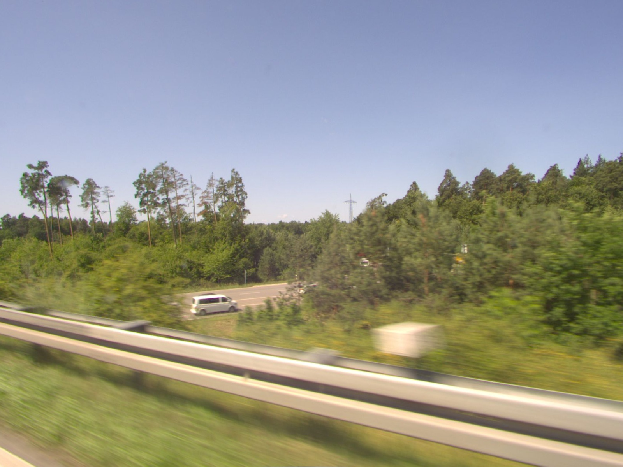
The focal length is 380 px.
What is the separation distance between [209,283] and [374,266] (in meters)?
50.2

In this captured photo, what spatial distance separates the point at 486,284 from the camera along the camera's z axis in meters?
23.4

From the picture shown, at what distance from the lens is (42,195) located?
227ft

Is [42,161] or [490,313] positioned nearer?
[490,313]

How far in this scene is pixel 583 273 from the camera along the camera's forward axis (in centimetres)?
1730

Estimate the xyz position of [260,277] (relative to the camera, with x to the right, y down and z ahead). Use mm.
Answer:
(-10413, 8610, 76991)

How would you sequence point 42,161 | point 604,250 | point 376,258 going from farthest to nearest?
point 42,161 > point 376,258 > point 604,250

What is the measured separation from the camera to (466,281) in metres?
22.8

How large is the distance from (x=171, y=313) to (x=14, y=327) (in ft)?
18.1

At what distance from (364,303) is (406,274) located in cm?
303

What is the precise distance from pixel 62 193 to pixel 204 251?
2864cm

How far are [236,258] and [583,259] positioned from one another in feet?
213

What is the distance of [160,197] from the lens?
76.7 metres

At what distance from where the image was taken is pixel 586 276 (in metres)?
18.7

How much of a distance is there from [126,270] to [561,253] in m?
19.4

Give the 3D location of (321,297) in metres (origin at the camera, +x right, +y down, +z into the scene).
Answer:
(0.67, 4.25, 26.35)

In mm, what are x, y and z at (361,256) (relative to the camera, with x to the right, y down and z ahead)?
(3184, 1426, 24263)

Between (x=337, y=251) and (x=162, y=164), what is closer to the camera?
(x=337, y=251)

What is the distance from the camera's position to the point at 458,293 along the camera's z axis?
22.7m

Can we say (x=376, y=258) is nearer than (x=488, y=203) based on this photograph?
Yes

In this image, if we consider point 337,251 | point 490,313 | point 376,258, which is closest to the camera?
point 490,313

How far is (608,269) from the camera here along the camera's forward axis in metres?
17.6

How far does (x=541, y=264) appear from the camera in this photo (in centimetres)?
1974
